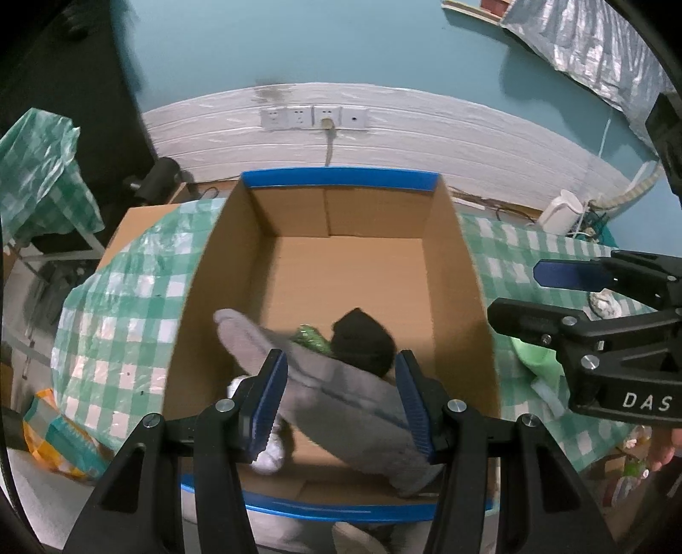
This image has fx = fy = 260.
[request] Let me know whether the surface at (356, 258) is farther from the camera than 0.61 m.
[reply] nope
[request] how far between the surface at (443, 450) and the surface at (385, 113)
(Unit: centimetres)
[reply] ~84 cm
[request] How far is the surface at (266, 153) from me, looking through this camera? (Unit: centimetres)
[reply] ~82 cm
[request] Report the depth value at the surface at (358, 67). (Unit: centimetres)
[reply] ~54 cm
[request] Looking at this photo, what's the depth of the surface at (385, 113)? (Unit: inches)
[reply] ~26 in
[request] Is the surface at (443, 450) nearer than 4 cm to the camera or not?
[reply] nope
